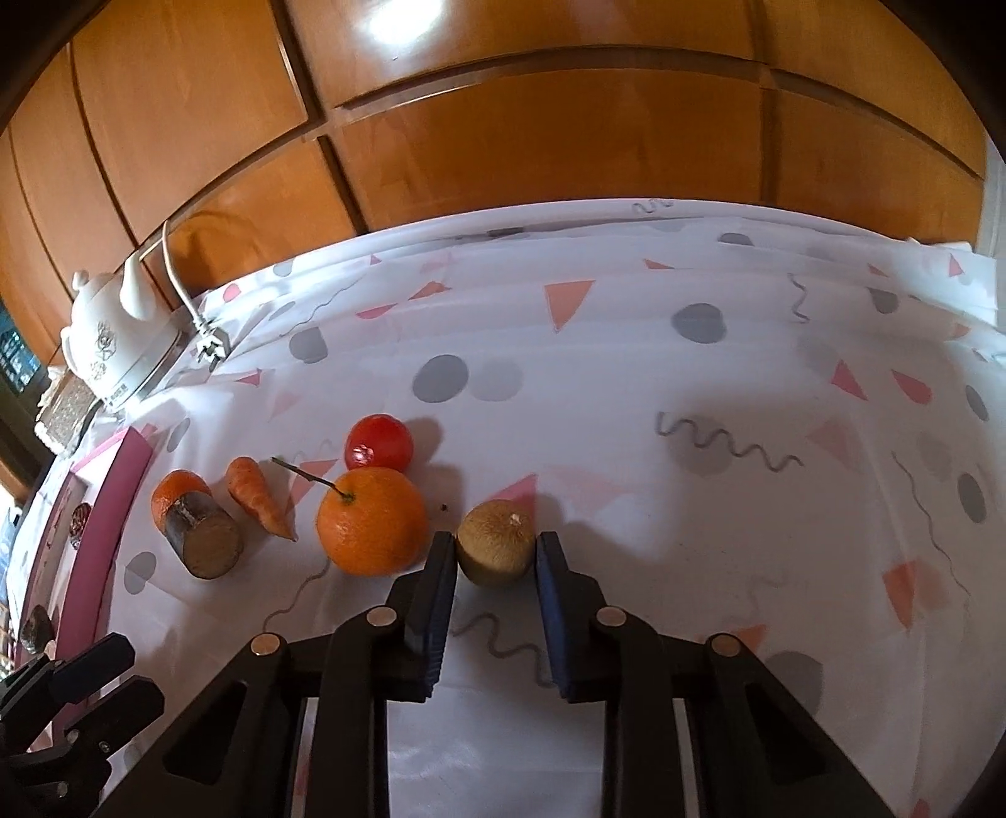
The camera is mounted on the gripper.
Input: i wonder if the small tan round fruit near (x=494, y=532) is wider than 50 millimetres
True or false?
Output: false
Input: Guess how far the patterned cloth near (x=749, y=413) is from the lens. Roughly is fine. Write numbers in words.
Output: one hundred forty-three millimetres
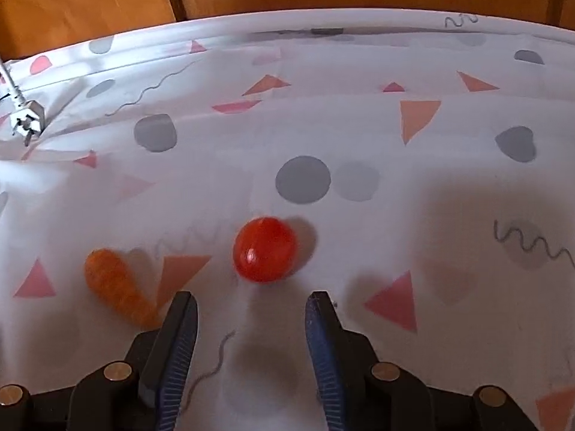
Input: i wonder if the red tomato near (x=266, y=245) is wider than 58 millimetres
True or false?
Output: false
Input: Guess how far the carrot near (x=110, y=277) is from the lens. Roughly is fine. Write numbers in words.
Output: one hundred sixty-two millimetres
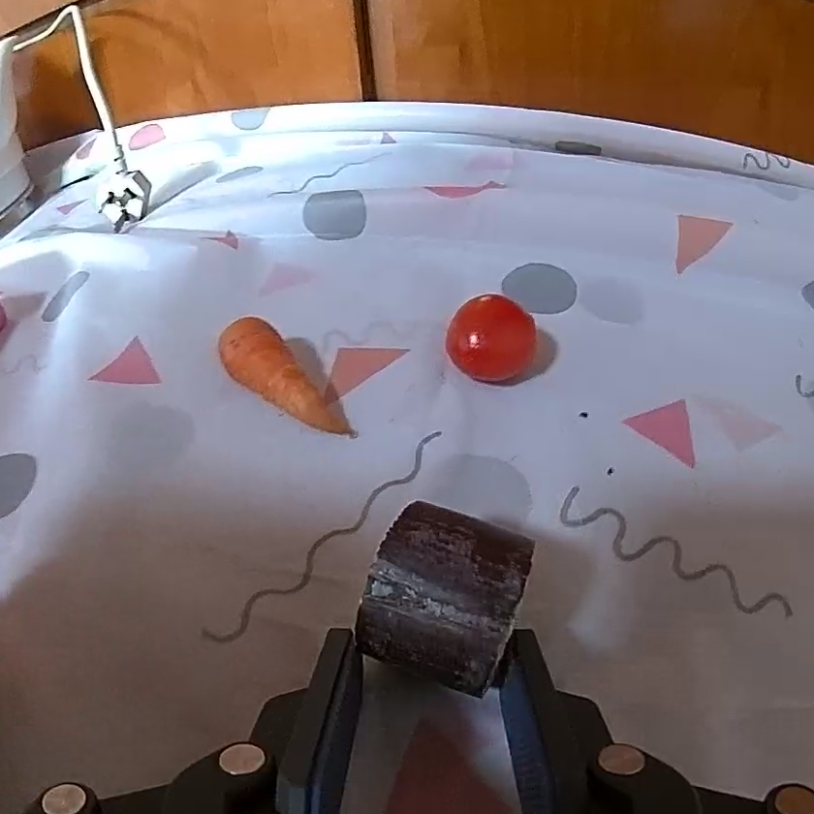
Input: i wonder if the round red tomato near (x=492, y=336) is wider than 15 millimetres
True or false?
Output: true
Input: Guess how far the round red tomato near (x=492, y=336) is from the lens. Roughly is fine. Write numbers in words.
Output: one hundred eighty-one millimetres
